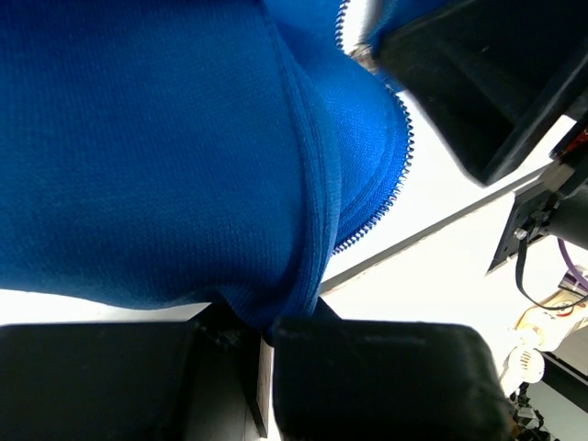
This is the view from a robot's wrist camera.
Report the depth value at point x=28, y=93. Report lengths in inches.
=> 2.9
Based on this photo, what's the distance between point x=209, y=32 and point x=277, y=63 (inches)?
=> 0.7
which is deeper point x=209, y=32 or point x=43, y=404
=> point x=209, y=32
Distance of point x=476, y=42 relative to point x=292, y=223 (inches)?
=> 3.7
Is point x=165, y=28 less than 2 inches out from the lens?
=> No.
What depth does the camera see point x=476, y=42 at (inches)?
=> 4.8
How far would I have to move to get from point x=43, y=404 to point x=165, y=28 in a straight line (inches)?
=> 3.4
